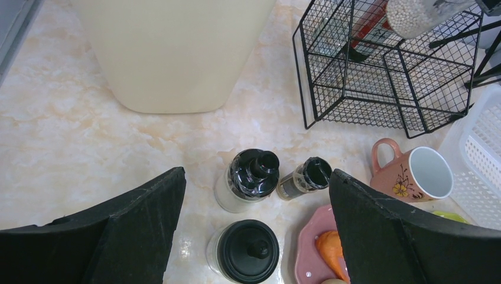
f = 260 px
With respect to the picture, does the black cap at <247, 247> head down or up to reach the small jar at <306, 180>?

Up.

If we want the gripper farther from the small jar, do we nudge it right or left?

Left.

